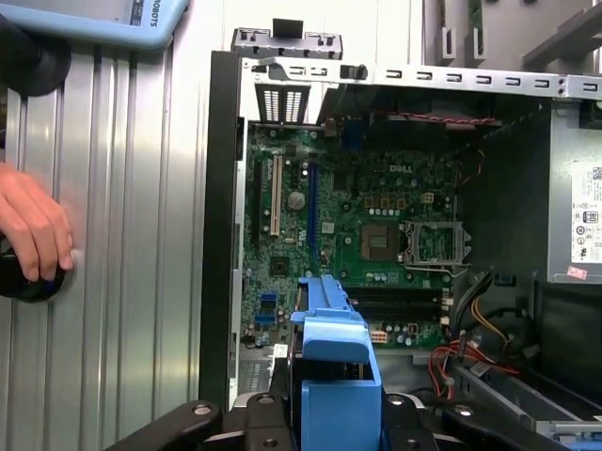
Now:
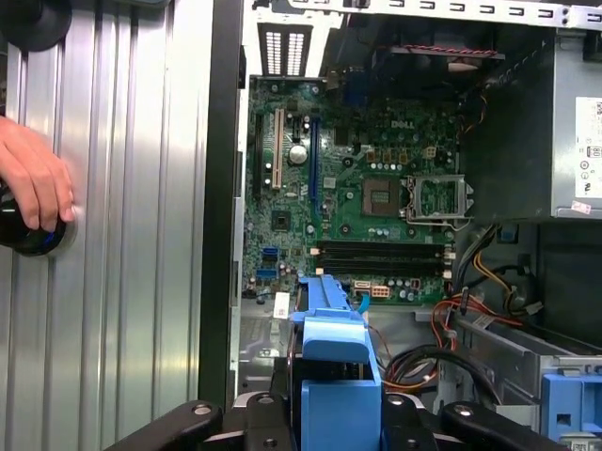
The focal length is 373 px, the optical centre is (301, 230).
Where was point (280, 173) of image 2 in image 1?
[279, 220]
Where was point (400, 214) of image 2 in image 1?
[398, 259]
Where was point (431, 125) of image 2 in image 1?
[429, 169]
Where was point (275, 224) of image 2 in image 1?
[273, 269]
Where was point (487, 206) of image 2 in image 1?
[485, 254]
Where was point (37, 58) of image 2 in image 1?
[36, 103]
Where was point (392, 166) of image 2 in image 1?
[390, 212]
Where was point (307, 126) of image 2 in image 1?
[305, 173]
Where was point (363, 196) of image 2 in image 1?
[361, 241]
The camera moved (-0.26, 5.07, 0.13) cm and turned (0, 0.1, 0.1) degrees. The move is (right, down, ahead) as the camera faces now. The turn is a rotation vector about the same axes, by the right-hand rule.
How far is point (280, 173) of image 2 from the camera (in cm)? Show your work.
In image 1: (279, 220)
Lens distortion: small
Corrected for the turn = (279, 220) rotated by (0, -0.1, -0.1) degrees = (278, 220)
Shift in y = 220 - 173 = 47 px
Pixels from centre = 220 - 230 = -10 px
Depth = (focal length * move down - pixels from centre * move ahead) / shift = (373 * 5.07 - (-10) * 0.13) / 47 = (1891.11 - (-1.3)) / 47 = 1892.41 / 47 = 40.3 cm
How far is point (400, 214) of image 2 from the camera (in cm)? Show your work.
In image 1: (398, 259)
Lens distortion: small
Corrected for the turn = (398, 259) rotated by (0, -0.1, -0.1) degrees = (397, 259)
Shift in y = 259 - 214 = 45 px
Pixels from centre = 259 - 230 = 29 px
Depth = (focal length * move down - pixels from centre * move ahead) / shift = (373 * 5.07 - 29 * 0.13) / 45 = (1891.11 - 3.77) / 45 = 1887.34 / 45 = 41.9 cm
